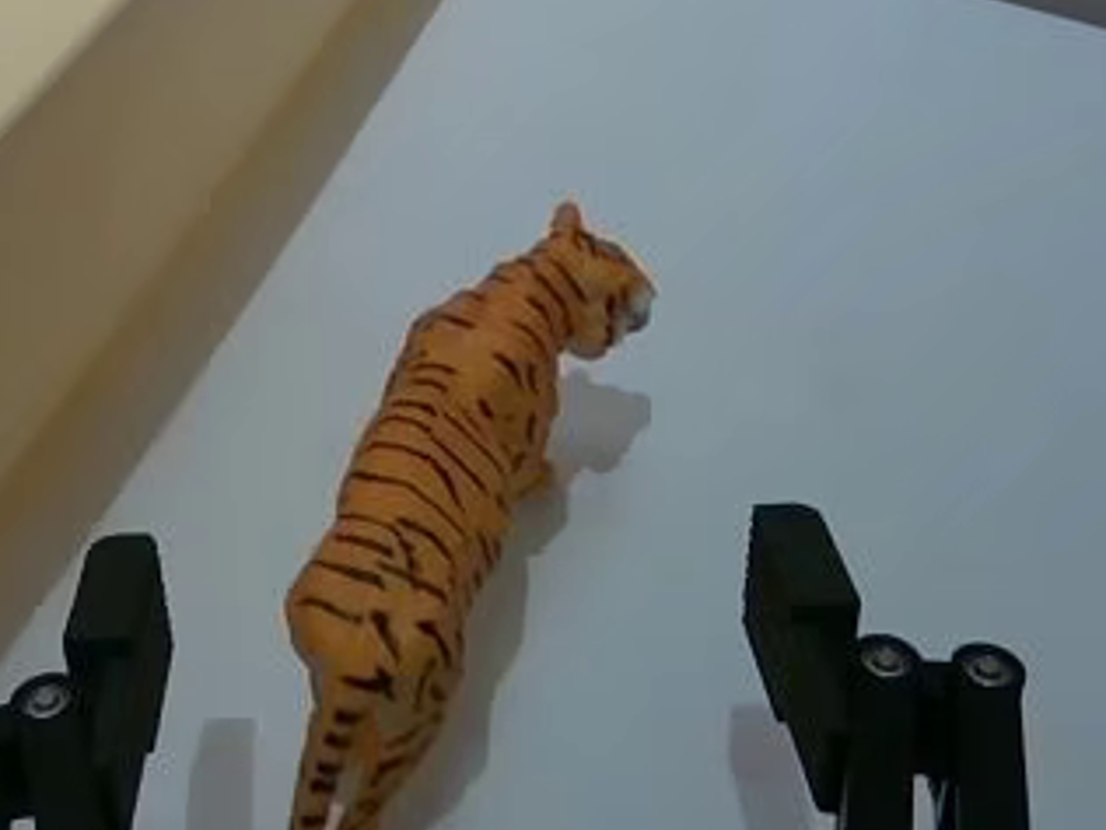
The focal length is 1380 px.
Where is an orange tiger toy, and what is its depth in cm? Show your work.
Pixel: (446, 443)
Edges: (294, 790), (582, 218)
Size in the image = sqrt((582 - 294)**2 + (790 - 218)**2) = 640 px
Physical size ~ 9.5 cm
Distance = focal length * physical size / size in the image = 1380 * 9.5 / 640 = 20.5 cm
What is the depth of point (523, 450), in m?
0.205
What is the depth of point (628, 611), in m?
0.234
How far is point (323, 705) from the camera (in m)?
0.171
